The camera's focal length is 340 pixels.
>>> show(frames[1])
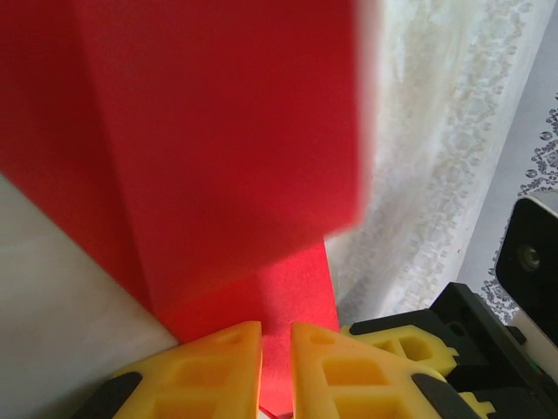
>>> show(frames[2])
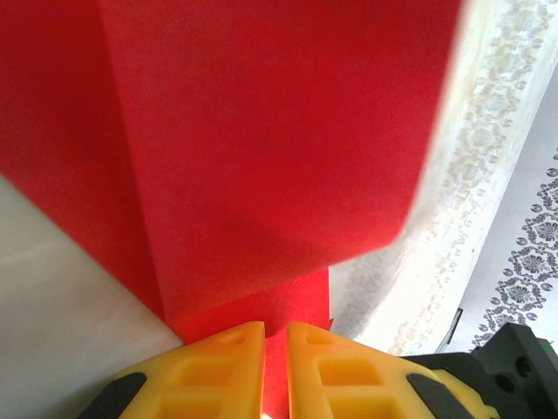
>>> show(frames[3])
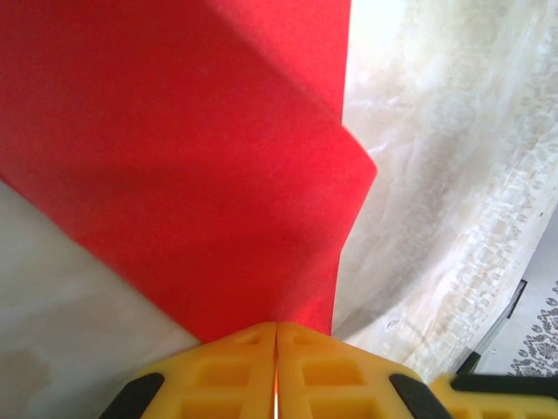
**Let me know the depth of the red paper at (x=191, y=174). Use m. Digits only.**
0.059

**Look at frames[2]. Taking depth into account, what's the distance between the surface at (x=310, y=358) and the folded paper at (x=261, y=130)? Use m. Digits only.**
0.047

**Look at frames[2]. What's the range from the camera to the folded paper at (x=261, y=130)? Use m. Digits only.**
0.068

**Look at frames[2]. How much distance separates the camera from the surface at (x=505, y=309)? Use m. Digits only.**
0.593

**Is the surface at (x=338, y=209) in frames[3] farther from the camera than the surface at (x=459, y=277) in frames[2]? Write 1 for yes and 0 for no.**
0

